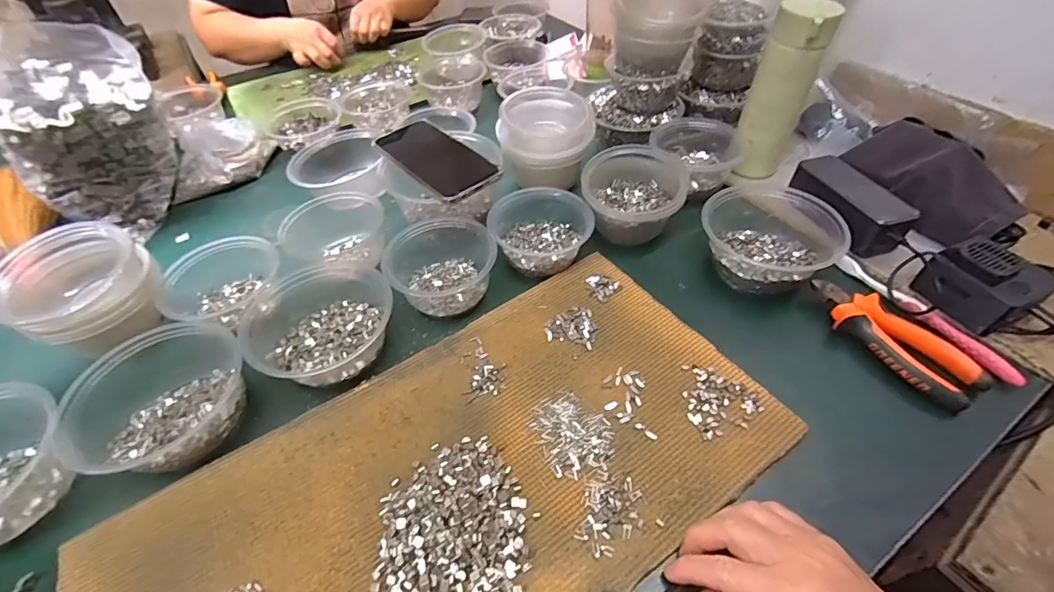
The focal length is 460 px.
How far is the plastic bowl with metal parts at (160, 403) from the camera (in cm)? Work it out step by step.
Edges: (59, 402), (245, 402)
Physical size across the view ≈ 16.3 cm
Size in pixels = 245 - 59 = 186 px
Distance = focal length · physical size / size in pixels = 460 · 16.3 / 186 = 40.3 cm
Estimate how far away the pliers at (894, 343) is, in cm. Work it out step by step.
Edges: (819, 278), (978, 389)
Physical size across the view ≈ 17.9 cm
Size in pixels = √((978 - 819)² + (389 - 278)²) = 194 px
Distance = focal length · physical size / size in pixels = 460 · 17.9 / 194 = 42.4 cm
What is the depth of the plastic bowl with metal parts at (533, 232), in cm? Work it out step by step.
Edges: (486, 226), (594, 226)
Physical size across the view ≈ 12.4 cm
Size in pixels = 594 - 486 = 108 px
Distance = focal length · physical size / size in pixels = 460 · 12.4 / 108 = 52.8 cm
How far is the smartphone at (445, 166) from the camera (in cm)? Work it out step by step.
Edges: (373, 142), (501, 172)
Physical size across the view ≈ 15.2 cm
Size in pixels = √((501 - 373)² + (172 - 142)²) = 131 px
Distance = focal length · physical size / size in pixels = 460 · 15.2 / 131 = 53.4 cm
